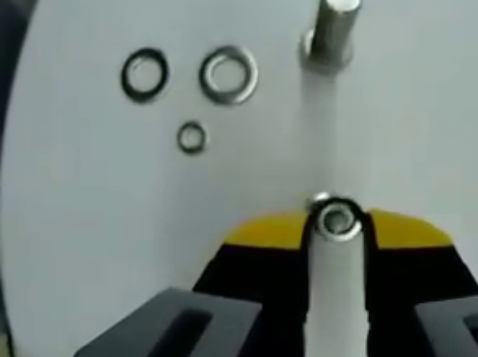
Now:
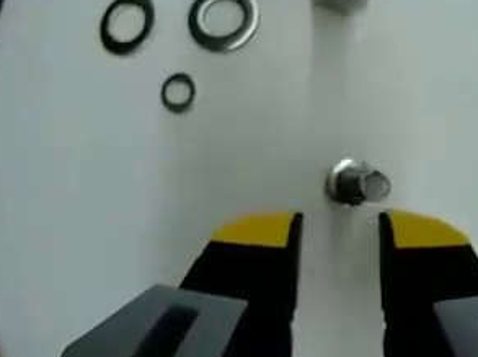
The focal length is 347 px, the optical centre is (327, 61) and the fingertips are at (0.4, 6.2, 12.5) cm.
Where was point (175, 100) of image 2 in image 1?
[189, 144]
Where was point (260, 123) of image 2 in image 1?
[260, 164]
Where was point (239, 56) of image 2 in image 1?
[242, 109]
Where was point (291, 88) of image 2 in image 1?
[286, 139]
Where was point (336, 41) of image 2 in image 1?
[324, 98]
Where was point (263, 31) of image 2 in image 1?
[262, 88]
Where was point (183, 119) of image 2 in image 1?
[195, 160]
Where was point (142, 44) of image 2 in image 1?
[159, 95]
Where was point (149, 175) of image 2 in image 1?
[166, 204]
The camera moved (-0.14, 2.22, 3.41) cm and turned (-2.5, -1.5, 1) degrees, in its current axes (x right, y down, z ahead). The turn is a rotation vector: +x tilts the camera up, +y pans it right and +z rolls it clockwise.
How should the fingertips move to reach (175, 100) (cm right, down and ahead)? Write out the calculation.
Same point in image 1: (189, 144)
Lens distortion: too large to triangulate
Depth by eye ≈ 15.1 cm
Right of the camera ≈ -7.1 cm
Down from the camera ≈ 1.8 cm
Offset = (right, down, depth) − fingertips = (-7.1, 1.8, 15.1) − (0.4, 6.2, 12.5) = (-7.5, -4.4, 2.6) cm
Would closing now pinch that exact spot? no
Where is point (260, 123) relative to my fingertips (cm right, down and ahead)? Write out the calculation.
Same point in image 1: (260, 164)
Lens distortion: too large to triangulate
Depth by eye ≈ 15.1 cm
Right of the camera = (x − centre x) × depth ÷ focal length = (260 − 327) × 15.1 ÷ 347 = -2.9 cm
Down from the camera = (y − centre y) × depth ÷ focal length = (123 − 61) × 15.1 ÷ 347 = 2.7 cm
Offset = (right, down, depth) − fingertips = (-2.9, 2.7, 15.1) − (0.4, 6.2, 12.5) = (-3.3, -3.5, 2.6) cm
Would closing now pinch that exact spot? no
